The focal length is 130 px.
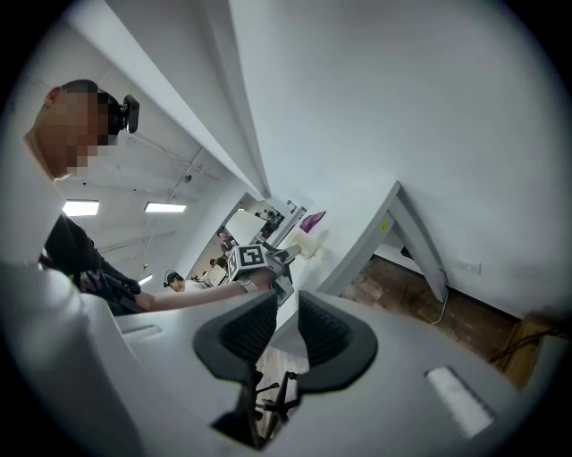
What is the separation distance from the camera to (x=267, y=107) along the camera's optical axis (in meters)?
0.374

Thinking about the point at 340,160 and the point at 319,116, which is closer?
the point at 319,116

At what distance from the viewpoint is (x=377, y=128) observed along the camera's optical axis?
0.679 feet

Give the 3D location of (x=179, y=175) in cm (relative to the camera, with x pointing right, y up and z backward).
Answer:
(-246.3, 111.5, -242.4)

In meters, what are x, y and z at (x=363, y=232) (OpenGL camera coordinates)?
(0.172, -0.017, -0.292)

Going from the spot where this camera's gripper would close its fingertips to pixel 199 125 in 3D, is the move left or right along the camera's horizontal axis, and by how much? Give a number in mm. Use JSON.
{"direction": "left", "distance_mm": 428}

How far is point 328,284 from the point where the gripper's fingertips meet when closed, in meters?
0.229

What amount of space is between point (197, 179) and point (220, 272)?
302.5 centimetres

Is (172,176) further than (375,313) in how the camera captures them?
Yes

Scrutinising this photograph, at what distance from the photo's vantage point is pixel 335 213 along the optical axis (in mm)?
519

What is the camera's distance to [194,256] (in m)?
3.795

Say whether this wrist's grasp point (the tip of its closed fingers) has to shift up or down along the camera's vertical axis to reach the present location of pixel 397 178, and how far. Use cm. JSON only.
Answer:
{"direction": "up", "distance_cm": 17.1}

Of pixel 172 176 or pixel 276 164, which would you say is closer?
pixel 276 164

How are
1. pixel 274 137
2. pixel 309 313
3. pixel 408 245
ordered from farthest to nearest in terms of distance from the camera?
pixel 274 137 → pixel 408 245 → pixel 309 313

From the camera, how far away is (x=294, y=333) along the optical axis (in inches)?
12.00

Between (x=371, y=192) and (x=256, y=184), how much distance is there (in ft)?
6.118

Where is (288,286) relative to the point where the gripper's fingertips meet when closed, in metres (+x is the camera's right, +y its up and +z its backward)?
(0.004, -0.099, -0.208)

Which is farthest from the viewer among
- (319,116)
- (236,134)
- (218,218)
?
(218,218)

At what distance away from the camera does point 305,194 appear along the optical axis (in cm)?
107.8

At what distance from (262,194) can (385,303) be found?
2.813 m

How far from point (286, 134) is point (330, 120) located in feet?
0.802

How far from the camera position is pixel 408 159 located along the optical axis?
0.209 m

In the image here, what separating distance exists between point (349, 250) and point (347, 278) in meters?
0.071

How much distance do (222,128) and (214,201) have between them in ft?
12.715

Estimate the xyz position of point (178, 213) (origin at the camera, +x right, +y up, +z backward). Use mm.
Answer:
(-3331, 342, -3375)

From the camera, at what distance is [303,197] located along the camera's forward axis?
1236mm

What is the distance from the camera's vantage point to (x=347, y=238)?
333 mm
